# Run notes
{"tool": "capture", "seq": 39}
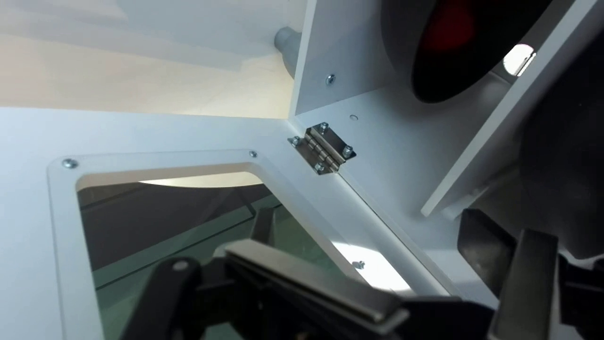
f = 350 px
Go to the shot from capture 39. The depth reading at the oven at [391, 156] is 11.2 inches.
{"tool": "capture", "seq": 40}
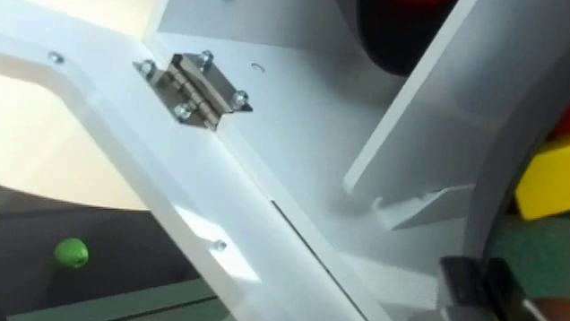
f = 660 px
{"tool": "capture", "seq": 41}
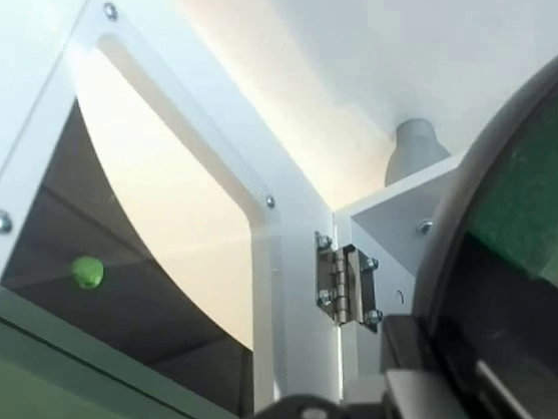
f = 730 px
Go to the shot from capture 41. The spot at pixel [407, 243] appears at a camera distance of 15.7 inches.
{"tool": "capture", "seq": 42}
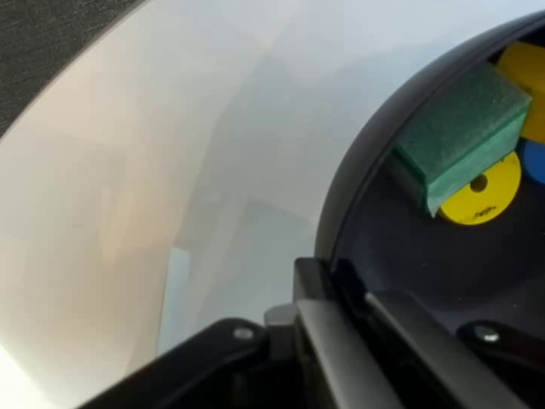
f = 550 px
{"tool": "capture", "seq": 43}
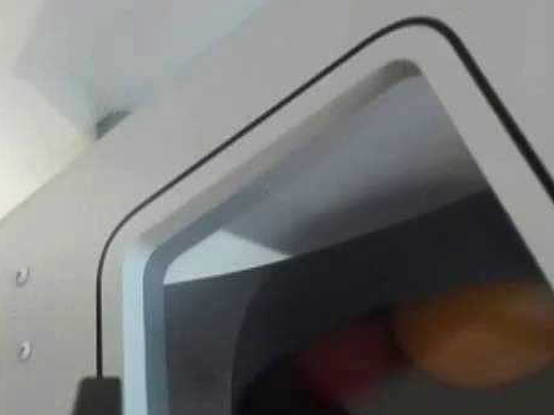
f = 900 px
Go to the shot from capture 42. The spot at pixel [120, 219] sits 11.6 inches from the camera.
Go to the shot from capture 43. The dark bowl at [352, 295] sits 12.2 inches from the camera.
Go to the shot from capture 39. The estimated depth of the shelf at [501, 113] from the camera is 6.3 inches.
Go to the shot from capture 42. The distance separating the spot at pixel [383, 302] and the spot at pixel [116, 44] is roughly 6.8 inches.
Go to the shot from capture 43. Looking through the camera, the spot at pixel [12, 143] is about 15.7 inches away.
